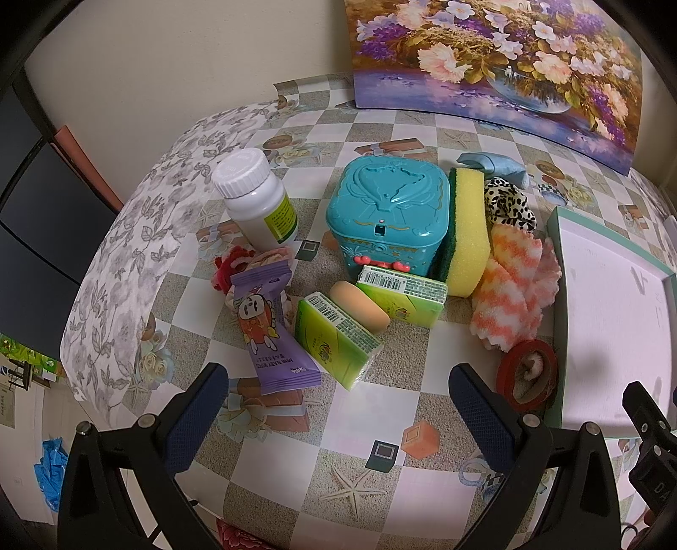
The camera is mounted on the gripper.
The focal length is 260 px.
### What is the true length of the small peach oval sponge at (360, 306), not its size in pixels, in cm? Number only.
4.8

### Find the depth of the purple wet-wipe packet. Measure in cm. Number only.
16.9

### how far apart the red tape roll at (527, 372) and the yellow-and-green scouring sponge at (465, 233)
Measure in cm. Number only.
12.2

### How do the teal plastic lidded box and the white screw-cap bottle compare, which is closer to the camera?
teal plastic lidded box

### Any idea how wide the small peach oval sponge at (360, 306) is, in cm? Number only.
1.8

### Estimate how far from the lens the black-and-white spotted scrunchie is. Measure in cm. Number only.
18.1

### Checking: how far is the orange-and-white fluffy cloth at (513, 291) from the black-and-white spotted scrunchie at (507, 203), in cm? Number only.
8.7

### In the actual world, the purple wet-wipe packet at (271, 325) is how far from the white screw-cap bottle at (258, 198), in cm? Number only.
10.8

